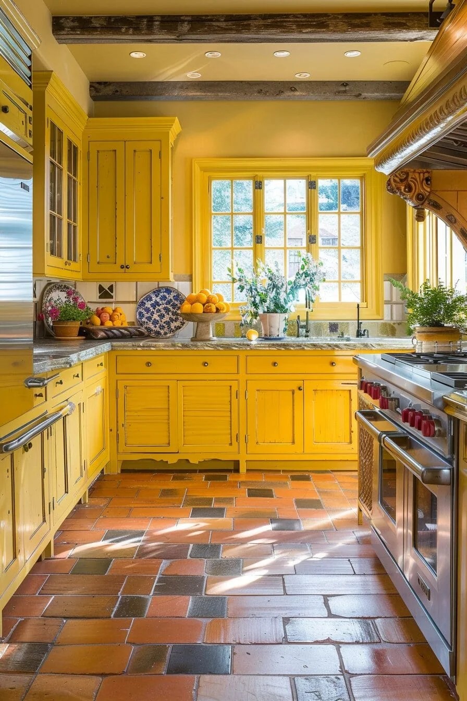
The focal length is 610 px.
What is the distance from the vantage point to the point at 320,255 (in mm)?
5184

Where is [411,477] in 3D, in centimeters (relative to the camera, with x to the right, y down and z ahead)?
(60, 43, 205)

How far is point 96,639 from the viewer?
2.18 meters

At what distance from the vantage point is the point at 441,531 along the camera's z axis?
5.82ft

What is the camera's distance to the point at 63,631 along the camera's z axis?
224cm

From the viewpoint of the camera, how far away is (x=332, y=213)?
5.18 meters

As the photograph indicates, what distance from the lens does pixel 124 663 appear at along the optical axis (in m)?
2.03

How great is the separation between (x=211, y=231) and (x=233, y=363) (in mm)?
1405

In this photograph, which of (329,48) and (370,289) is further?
(370,289)

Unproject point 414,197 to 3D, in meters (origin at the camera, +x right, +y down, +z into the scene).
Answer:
(0.81, -0.69, 2.73)

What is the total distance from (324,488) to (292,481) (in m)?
0.28

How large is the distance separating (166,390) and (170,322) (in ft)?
3.00

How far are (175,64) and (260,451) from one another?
117 inches

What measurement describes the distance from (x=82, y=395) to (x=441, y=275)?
2.78 m

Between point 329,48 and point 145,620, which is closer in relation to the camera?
point 145,620

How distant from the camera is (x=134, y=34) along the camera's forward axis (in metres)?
3.96

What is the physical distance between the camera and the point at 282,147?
512 centimetres

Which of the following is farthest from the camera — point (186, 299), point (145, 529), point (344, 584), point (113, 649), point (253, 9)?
point (186, 299)

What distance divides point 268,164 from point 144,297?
5.00 ft

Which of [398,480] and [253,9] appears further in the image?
[253,9]

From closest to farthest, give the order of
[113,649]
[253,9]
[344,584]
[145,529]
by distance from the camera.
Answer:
[113,649] < [344,584] < [145,529] < [253,9]

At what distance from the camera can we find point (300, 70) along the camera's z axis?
15.6 feet

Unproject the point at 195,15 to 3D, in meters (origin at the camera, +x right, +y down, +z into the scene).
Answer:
(-0.25, -2.16, 3.93)
